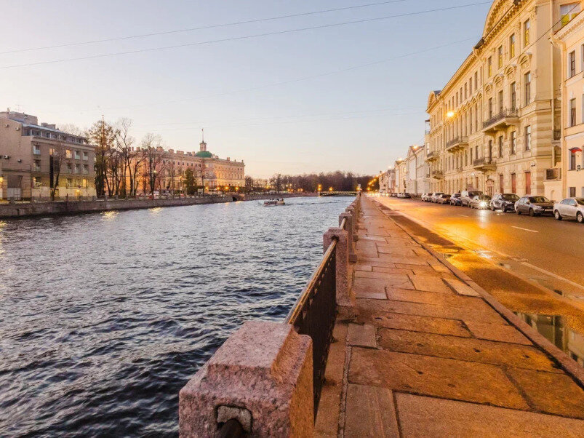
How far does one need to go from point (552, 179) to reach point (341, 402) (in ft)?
123

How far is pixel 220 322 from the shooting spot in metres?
8.88

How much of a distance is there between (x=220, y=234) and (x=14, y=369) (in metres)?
21.1

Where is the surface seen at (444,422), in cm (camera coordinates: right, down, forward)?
(121, 163, 320)

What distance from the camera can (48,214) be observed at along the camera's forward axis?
44939 mm

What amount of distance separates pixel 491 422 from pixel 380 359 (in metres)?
1.30

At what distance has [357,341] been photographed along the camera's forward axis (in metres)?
4.82

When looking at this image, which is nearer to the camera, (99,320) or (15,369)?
(15,369)

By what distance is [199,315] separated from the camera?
9.39 m

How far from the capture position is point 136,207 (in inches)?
2563

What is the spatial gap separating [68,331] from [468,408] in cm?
800

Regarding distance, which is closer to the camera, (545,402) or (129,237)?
(545,402)

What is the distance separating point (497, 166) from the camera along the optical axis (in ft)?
143

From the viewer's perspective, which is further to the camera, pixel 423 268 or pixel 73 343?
pixel 423 268

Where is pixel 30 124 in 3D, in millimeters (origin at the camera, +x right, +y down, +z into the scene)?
(-50455, -18316, 73332)

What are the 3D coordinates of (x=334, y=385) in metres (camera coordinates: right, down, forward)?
(0.40, 1.56, 3.70)

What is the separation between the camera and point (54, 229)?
29215 mm

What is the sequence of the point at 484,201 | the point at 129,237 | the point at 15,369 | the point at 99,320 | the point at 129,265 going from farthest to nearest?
the point at 484,201, the point at 129,237, the point at 129,265, the point at 99,320, the point at 15,369

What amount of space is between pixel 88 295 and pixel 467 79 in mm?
57961

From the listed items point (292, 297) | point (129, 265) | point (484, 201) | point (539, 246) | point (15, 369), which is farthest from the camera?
point (484, 201)

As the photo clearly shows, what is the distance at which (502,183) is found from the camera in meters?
42.4

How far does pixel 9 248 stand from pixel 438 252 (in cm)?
2030

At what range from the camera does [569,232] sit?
1702 cm
